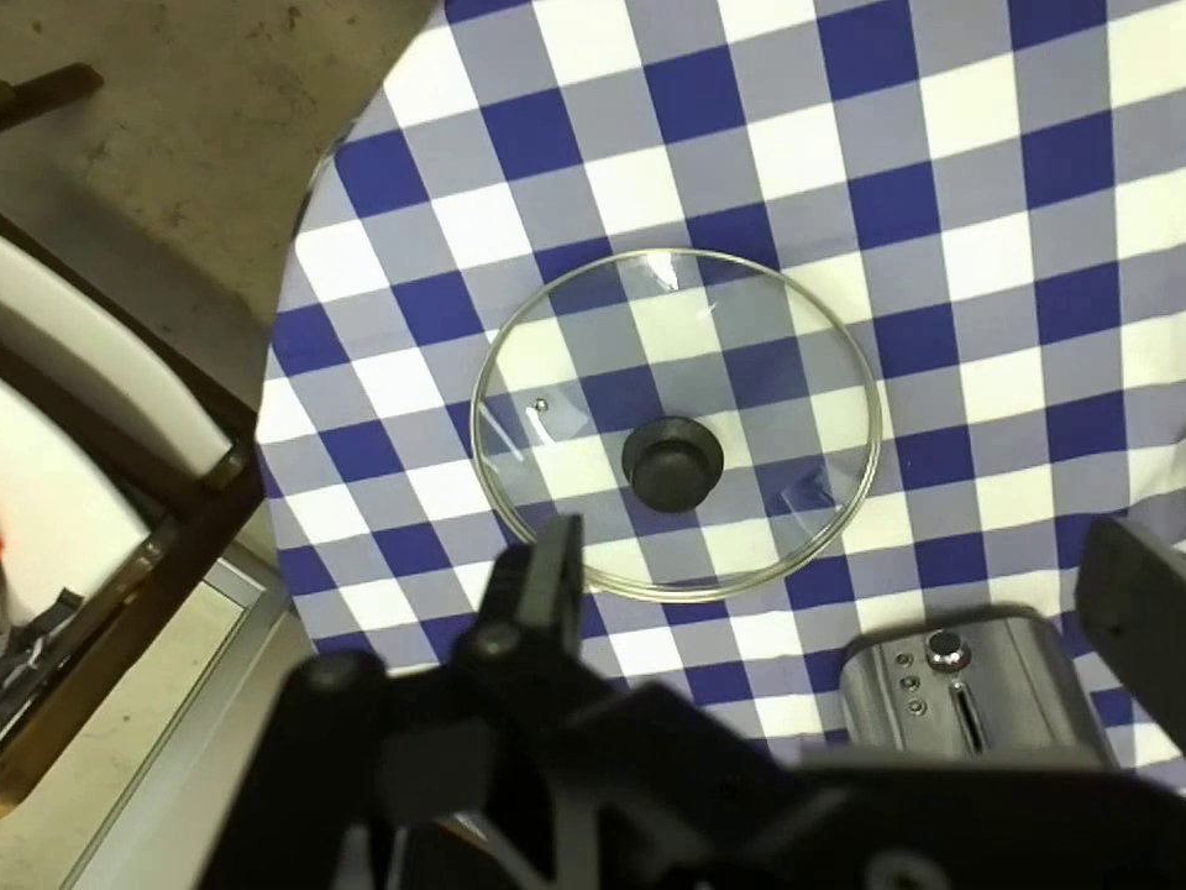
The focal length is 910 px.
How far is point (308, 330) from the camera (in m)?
0.54
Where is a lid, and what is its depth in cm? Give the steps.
Pixel: (675, 406)
Endpoints: (476, 389), (875, 460)
Span in the image = √((875 - 476)² + (460 - 389)²) = 405 px
Real span ≈ 24.8 cm
Depth = focal length · real span / span in the image = 910 · 24.8 / 405 = 55.7 cm
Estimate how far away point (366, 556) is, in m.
0.63
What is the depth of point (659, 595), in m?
0.61
